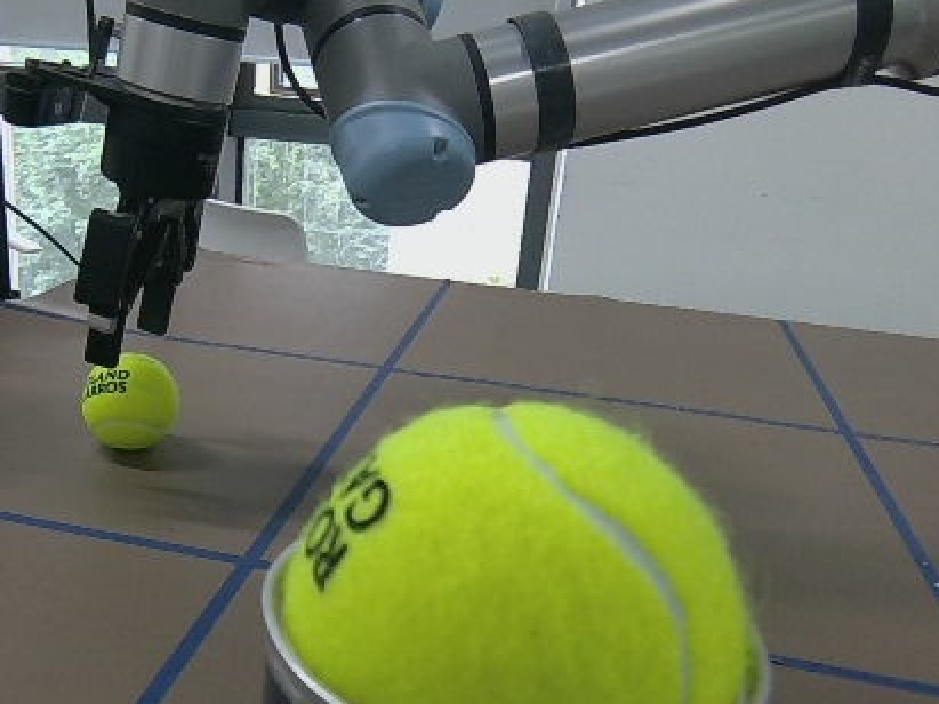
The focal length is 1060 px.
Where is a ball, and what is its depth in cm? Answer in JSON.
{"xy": [515, 586], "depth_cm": 13.4}
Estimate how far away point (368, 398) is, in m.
0.895
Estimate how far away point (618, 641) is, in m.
0.133
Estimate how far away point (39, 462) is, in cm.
72.1
